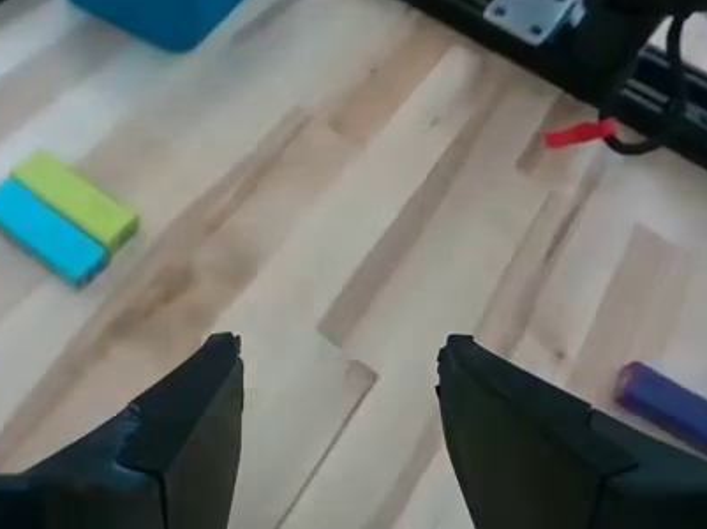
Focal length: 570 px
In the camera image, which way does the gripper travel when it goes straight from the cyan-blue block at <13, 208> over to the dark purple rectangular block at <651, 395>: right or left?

Right

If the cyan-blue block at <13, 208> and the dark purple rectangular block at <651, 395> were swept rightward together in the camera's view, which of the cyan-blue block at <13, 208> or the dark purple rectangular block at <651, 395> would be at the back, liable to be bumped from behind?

The cyan-blue block

